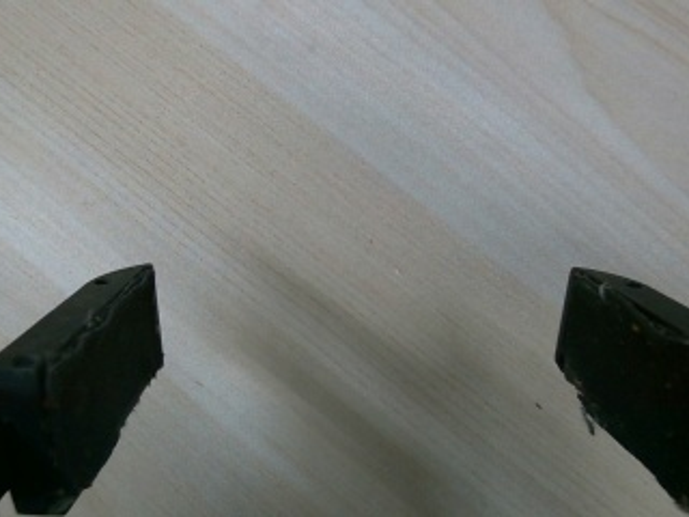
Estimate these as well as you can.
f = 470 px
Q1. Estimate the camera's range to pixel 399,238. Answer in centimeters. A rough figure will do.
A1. 13 cm

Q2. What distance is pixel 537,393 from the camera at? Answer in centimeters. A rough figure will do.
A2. 13 cm

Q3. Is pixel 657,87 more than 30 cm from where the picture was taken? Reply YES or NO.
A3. NO

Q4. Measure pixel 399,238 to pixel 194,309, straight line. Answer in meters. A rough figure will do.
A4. 0.06 m

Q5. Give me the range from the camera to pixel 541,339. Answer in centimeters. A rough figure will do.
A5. 13 cm

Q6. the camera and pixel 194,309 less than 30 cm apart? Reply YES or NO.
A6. YES

